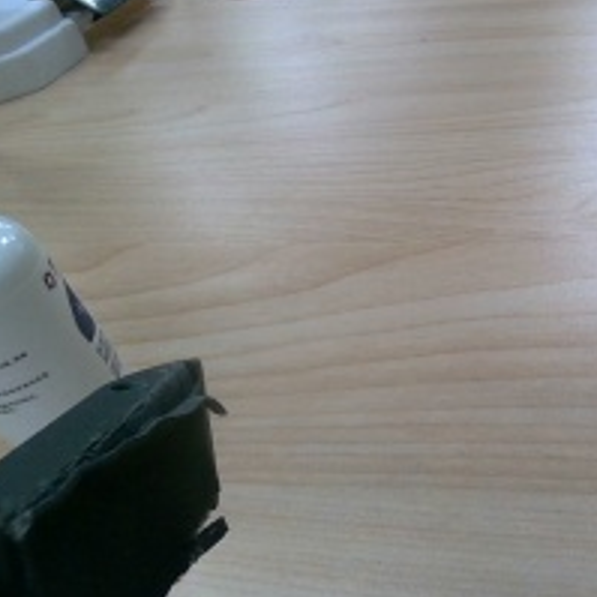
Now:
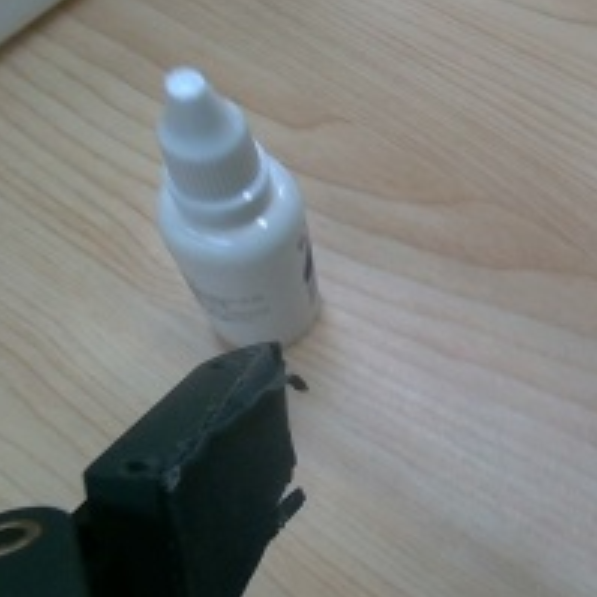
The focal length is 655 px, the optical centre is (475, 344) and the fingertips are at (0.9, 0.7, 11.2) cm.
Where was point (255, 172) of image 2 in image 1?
out of view
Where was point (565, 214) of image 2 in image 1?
[369, 223]
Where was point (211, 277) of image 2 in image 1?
out of view
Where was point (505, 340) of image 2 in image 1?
[346, 336]
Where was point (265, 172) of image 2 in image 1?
out of view
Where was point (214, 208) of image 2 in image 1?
out of view
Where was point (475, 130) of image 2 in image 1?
[261, 203]
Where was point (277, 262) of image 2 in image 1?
[20, 299]
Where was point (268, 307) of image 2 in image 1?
[45, 371]
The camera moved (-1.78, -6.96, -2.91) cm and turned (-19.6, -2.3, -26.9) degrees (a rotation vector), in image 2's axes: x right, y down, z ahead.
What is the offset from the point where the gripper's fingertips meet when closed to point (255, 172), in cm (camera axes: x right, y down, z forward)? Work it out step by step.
Match in image 1: out of view, so can't triangulate
Estimated depth ≈ 12.7 cm
Right of the camera = (x - centre x) × depth / focal length = (255 - 475) × 12.7 / 655 = -4.3 cm
Down from the camera = (y - centre y) × depth / focal length = (172 - 344) × 12.7 / 655 = -3.3 cm
From the fingertips = (right, down, depth) - fingertips = (-4.3, -3.3, 12.7) - (0.9, 0.7, 11.2) = (-5.2, -4.0, 1.5) cm
Is that point where the fingertips would close? no
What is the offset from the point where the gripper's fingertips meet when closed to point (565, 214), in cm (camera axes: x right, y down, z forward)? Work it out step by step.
Match in image 1: (369, 223)
Lens distortion: small
With the camera's turn undone = (369, 223) rotated by (19.6, 2.3, 26.9) degrees = (514, -61)
Shift in y = -61 - 214 = -275 px
Pixels from centre = -61 - 344 = -405 px
Depth = (focal length × move down - pixels from centre × move ahead) / shift = (655 × (-6.96) - (-405) × (-2.91)) / (-275) = (-4558.8 - 1178.55) / (-275) = -5737.35 / (-275) = 20.9 cm
Right of the camera = (x - centre x) × depth / focal length = (565 - 475) × 20.9 / 655 = 2.9 cm
Down from the camera = (y - centre y) × depth / focal length = (214 - 344) × 20.9 / 655 = -4.1 cm
From the fingertips = (right, down, depth) - fingertips = (2.9, -4.1, 20.9) - (0.9, 0.7, 11.2) = (2.0, -4.8, 9.7) cm
Is that point where the fingertips would close? no
